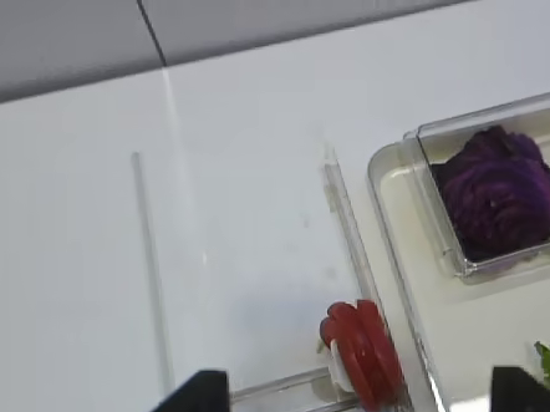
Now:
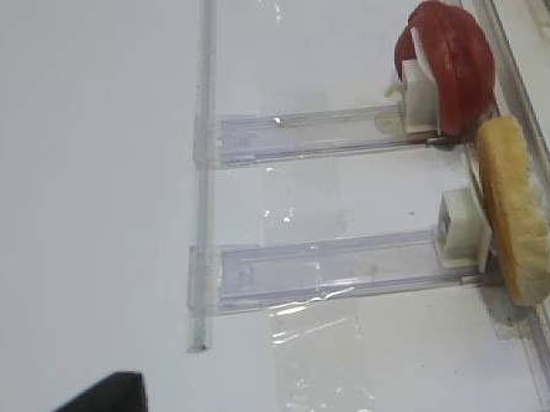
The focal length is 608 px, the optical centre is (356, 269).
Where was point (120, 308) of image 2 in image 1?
out of view
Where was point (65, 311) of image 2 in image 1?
out of view
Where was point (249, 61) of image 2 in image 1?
[197, 329]
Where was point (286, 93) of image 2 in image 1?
[234, 363]
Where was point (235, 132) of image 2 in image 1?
out of view
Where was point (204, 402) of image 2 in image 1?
out of view
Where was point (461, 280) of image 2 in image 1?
out of view
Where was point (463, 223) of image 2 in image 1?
out of view
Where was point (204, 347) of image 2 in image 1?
out of view
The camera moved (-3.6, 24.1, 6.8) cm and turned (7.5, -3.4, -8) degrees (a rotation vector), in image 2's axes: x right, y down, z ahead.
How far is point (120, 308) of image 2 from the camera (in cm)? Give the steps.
Match in image 1: out of view, so can't triangulate
Depth ~ 31.9 cm
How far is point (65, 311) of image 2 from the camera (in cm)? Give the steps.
Match in image 1: out of view, so can't triangulate
Depth ~ 31.8 cm
